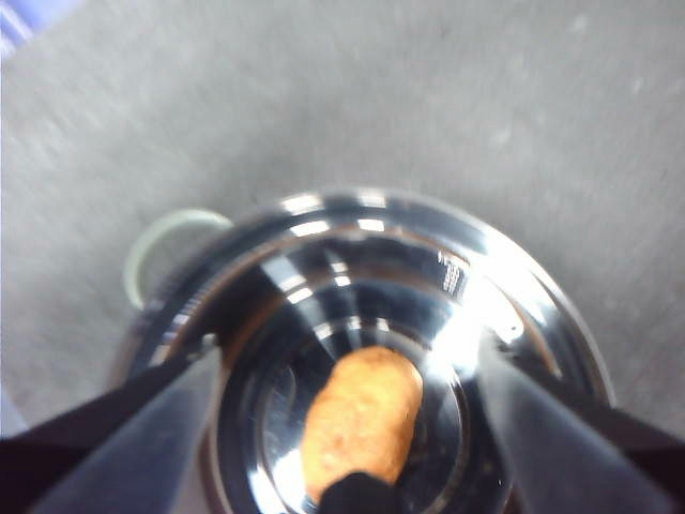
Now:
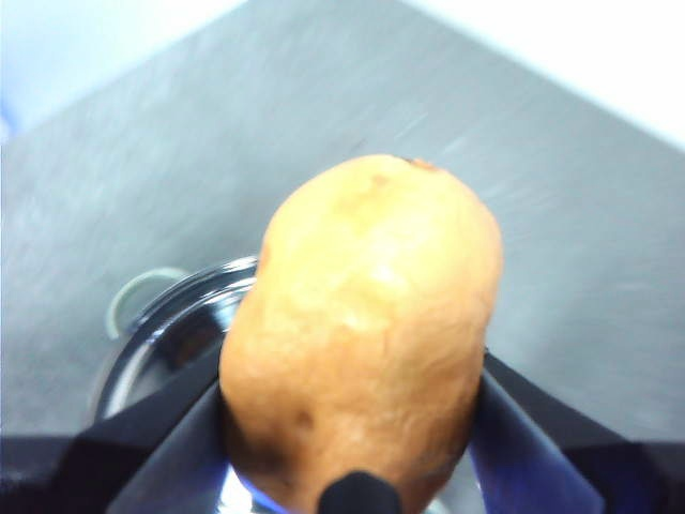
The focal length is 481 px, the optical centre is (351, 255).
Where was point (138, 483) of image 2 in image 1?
on the gripper
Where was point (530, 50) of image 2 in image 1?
out of view
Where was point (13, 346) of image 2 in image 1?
[36, 301]
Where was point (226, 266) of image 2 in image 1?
[282, 209]
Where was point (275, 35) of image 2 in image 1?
out of view
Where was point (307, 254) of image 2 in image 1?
moved
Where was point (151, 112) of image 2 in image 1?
[179, 2]
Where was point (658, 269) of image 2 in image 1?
out of view
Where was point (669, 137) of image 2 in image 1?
out of view
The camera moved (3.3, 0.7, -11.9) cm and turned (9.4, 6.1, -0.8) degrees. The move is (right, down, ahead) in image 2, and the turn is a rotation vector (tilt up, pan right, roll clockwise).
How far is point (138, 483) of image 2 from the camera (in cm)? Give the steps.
Same point in image 1: it moves with the camera, so can't triangulate
Estimated depth ≈ 8.6 cm
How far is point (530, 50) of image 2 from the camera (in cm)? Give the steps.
Same point in image 1: out of view, so can't triangulate
Estimated depth ≈ 67.8 cm
